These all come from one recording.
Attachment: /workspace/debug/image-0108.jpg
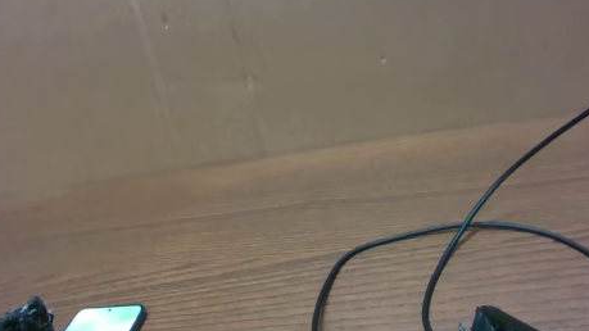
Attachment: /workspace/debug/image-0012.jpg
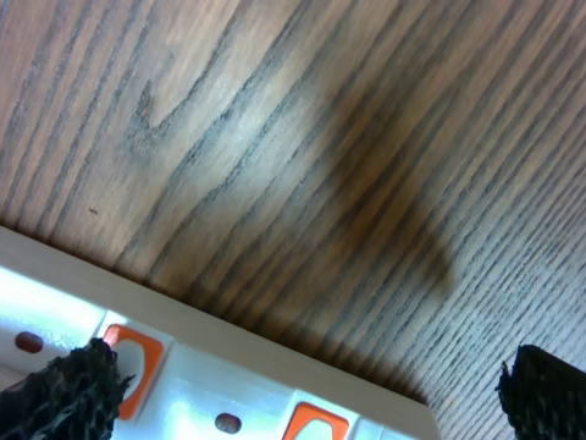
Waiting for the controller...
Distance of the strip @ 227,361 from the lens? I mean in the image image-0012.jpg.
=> In camera coordinates, the strip @ 227,361 has a depth of 107 mm.
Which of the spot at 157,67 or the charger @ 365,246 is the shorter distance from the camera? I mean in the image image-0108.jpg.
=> Between the spot at 157,67 and the charger @ 365,246, the one closer to the camera is the charger @ 365,246.
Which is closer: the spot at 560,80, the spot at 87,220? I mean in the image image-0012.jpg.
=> In the depth comparison of the spot at 560,80 and the spot at 87,220, the closer one is the spot at 560,80.
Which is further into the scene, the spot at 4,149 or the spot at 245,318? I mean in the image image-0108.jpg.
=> Comparing how far the spot at 4,149 and the spot at 245,318 are from the camera, the farther is the spot at 4,149.
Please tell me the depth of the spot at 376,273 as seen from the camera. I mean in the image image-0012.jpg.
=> The z-distance from the camera to the spot at 376,273 is 117 mm.
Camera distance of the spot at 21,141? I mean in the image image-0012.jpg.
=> The spot at 21,141 appears at a camera distance of 118 mm.
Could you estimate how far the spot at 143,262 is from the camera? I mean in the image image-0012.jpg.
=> The spot at 143,262 appears at a camera distance of 124 mm.
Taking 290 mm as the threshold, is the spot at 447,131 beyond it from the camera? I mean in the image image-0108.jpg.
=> Yes
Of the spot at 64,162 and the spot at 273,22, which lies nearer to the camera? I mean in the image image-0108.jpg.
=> Between the spot at 64,162 and the spot at 273,22, the one more in the foreground is the spot at 273,22.
